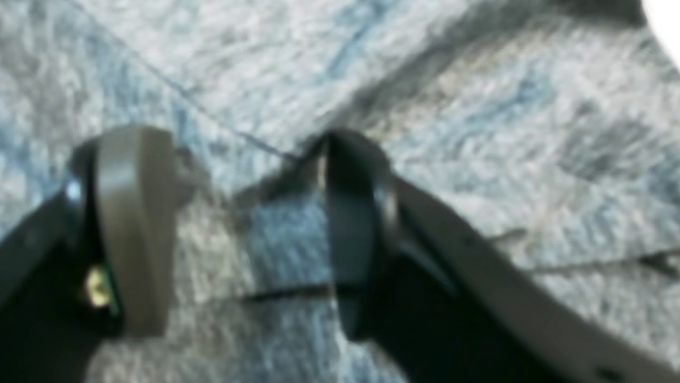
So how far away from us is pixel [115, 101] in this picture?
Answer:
I'd say 4.5 inches.
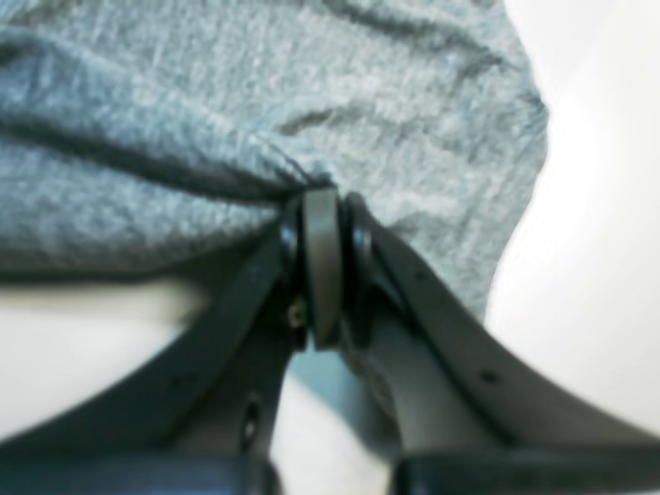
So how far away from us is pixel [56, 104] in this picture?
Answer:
I'd say 4.5 inches.
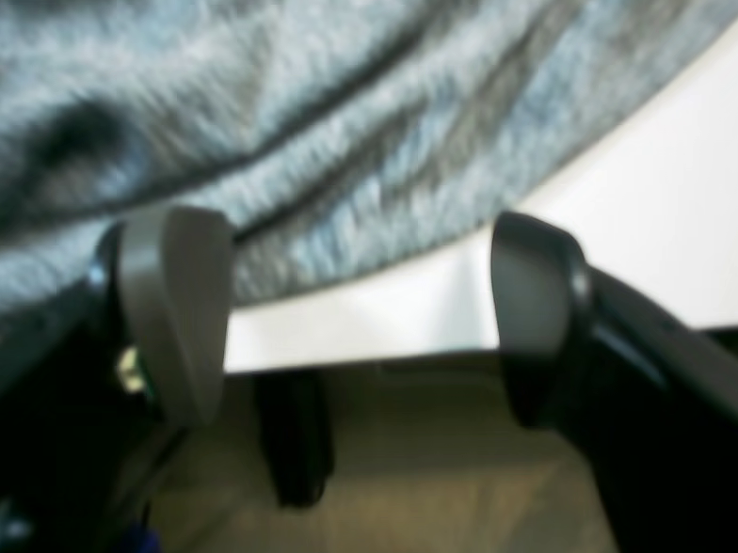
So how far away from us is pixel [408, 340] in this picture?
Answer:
I'd say 5.0 inches.
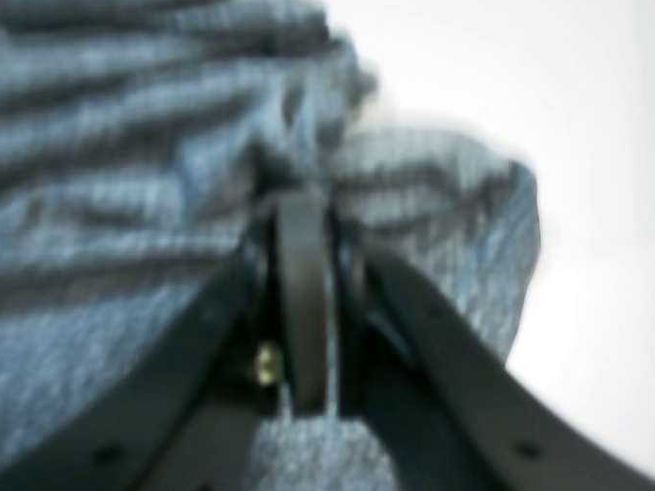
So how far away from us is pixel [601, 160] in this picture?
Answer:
I'd say 8.5 inches.
